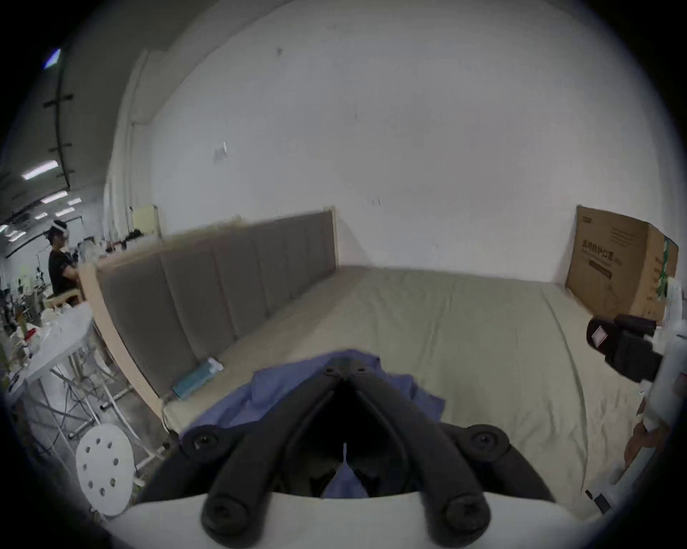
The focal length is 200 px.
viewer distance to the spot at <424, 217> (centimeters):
102.1
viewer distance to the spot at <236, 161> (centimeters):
132.6
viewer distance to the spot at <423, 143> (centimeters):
86.9
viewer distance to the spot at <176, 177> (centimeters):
172.2
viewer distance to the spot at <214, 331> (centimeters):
48.0
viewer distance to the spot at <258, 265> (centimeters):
65.4
